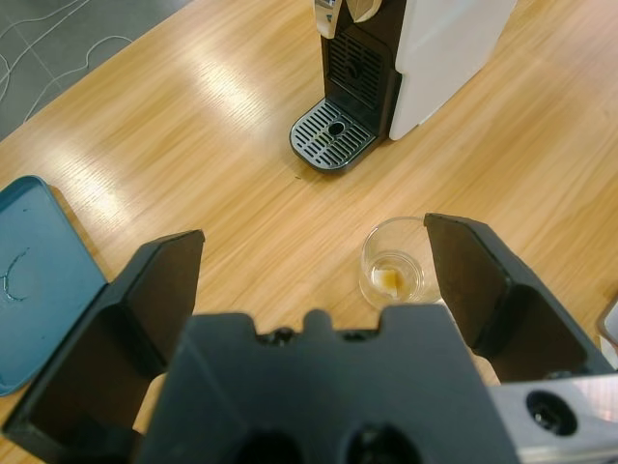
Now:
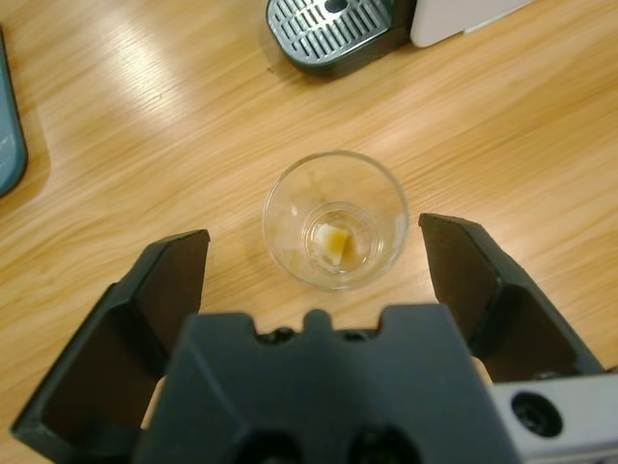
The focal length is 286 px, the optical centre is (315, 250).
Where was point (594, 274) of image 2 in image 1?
[563, 250]
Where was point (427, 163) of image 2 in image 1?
[428, 211]
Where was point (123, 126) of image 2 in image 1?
hidden
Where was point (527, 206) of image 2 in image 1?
[502, 220]
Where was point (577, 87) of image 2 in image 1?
[501, 139]
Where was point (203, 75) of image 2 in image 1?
[249, 192]
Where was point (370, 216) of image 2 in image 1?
[404, 255]
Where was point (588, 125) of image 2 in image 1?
[517, 160]
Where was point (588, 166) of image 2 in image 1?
[528, 185]
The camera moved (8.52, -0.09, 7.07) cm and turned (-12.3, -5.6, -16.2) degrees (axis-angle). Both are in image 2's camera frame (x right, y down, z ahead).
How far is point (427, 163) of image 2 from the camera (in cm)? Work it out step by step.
In image 1: (428, 211)
Lens distortion: small
Corrected for the turn = (428, 211) rotated by (12.3, 5.6, 16.2) degrees = (483, 184)
Parallax in x = 483 - 427 = 56 px
Pixels from centre = 483 - 315 = 168 px
Depth = (focal length * move right - pixels from centre * move ahead) / parallax = (286 * 8.52 - 168 * 7.07) / 56 = (2436.72 - 1187.76) / 56 = 1248.96 / 56 = 22.3 cm
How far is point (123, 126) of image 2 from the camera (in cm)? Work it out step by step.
In image 1: hidden, so can't triangulate
Depth by eye ~ 25.7 cm
